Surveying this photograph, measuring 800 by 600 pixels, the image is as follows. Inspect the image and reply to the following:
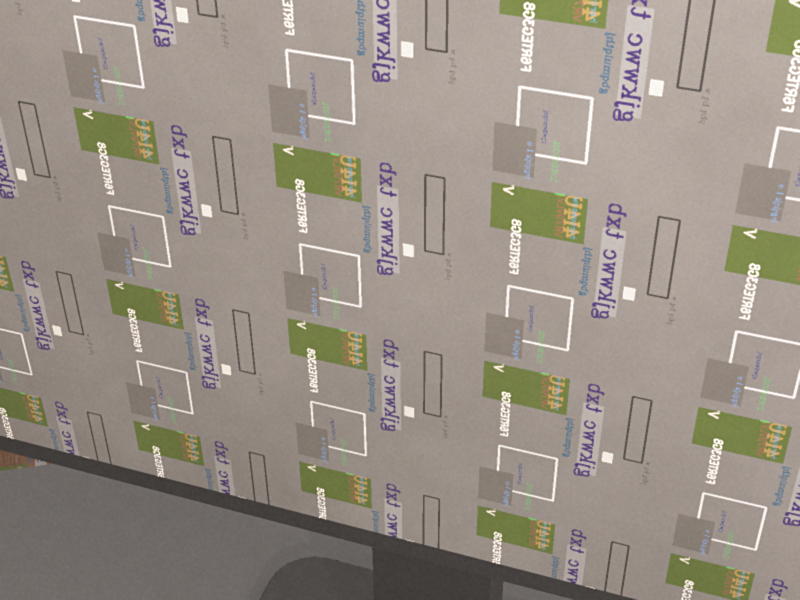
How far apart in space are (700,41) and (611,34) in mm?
26

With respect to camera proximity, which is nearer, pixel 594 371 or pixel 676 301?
pixel 676 301

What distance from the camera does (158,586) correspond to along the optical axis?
2.339 feet

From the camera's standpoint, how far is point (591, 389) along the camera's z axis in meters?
0.458

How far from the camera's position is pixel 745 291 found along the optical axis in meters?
0.411

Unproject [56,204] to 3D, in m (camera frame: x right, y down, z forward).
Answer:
(-0.132, -0.037, 0.491)

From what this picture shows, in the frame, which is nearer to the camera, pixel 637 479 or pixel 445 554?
pixel 637 479

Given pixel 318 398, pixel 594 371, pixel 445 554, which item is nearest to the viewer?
pixel 594 371

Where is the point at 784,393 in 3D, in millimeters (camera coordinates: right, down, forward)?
(129, 31, 431)

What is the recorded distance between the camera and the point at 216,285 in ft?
1.603

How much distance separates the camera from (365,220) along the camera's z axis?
0.445 m

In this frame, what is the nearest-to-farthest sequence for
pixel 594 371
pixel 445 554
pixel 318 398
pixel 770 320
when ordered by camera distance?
pixel 770 320 → pixel 594 371 → pixel 318 398 → pixel 445 554

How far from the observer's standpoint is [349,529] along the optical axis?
55.2 cm

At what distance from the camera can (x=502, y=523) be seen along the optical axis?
51.7 centimetres

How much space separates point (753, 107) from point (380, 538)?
0.262 m

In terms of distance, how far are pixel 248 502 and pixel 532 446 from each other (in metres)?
0.145

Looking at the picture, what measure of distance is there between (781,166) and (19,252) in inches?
11.75

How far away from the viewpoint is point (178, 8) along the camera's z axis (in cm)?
41.7

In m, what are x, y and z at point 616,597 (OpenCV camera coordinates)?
(0.088, 0.121, 0.522)

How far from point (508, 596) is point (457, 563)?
0.175 metres

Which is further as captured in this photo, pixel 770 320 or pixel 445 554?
pixel 445 554

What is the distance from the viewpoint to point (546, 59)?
0.385 metres

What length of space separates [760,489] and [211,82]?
0.241 metres
